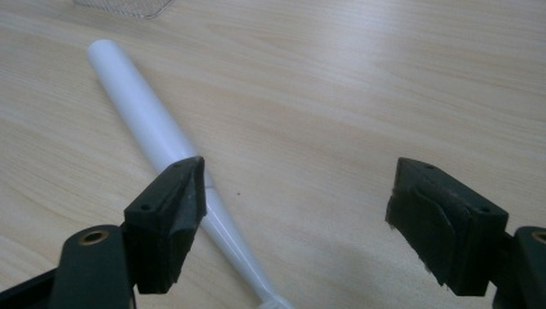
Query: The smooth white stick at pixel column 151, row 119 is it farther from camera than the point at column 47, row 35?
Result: No.
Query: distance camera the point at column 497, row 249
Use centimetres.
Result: 6.6 centimetres.
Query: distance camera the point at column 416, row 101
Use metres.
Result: 0.191 metres.
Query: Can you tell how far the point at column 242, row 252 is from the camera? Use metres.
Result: 0.137 metres.
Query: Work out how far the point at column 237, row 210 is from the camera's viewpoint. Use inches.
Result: 6.1 inches.
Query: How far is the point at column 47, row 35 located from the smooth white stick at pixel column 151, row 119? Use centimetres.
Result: 17.5 centimetres.
